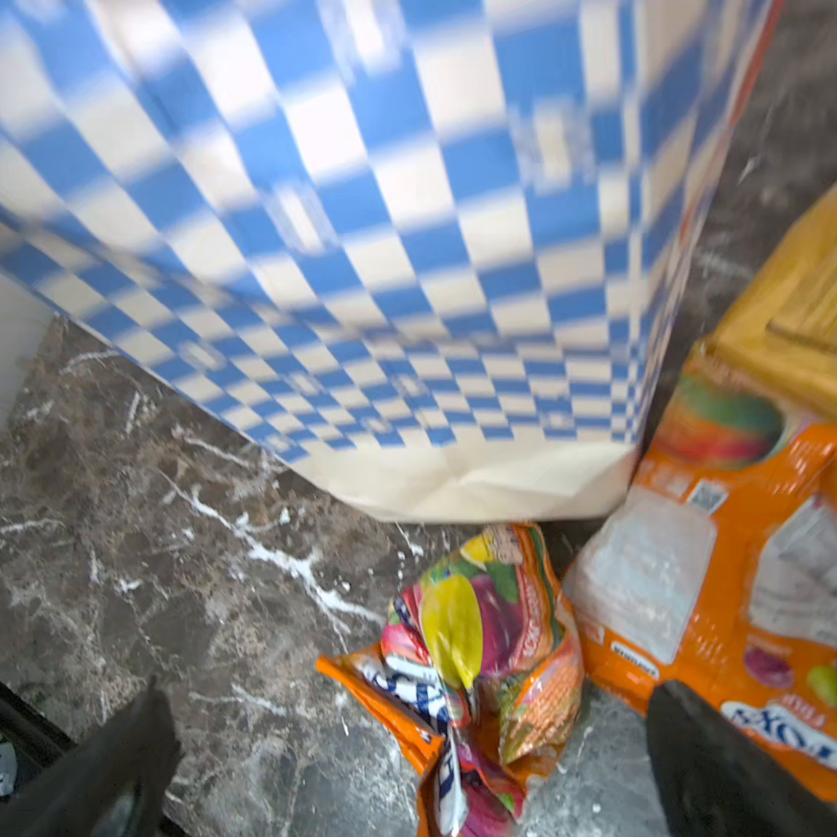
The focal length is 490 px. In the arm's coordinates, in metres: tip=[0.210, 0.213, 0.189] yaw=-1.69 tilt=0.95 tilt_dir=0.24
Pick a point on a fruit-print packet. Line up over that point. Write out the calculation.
Fruit-print packet: at (470, 677)
Where the gripper would land: (549, 685)
Gap right in the image ≈ -0.030 m
Gap up in the image ≈ 0.003 m
Image right, in the arm's axes = (cos(yaw), sin(yaw)) = (cos(-1.69), sin(-1.69)) = (-0.119, -0.993)
Image up, in the arm's axes = (-sin(yaw), cos(yaw)) = (0.993, -0.119)
Move = gap right × image right + gap up × image up = -0.030 × (-0.119, -0.993) + 0.003 × (0.993, -0.119) = (0.007, 0.029) m
New position = tip + move = (0.210, 0.213) + (0.007, 0.029) = (0.217, 0.242) m
Length of the move = √(0.007² + 0.029²) = 0.030 m
Lined up before moving (within 0.02 m)? 0.030 ≥ 0.02, so no
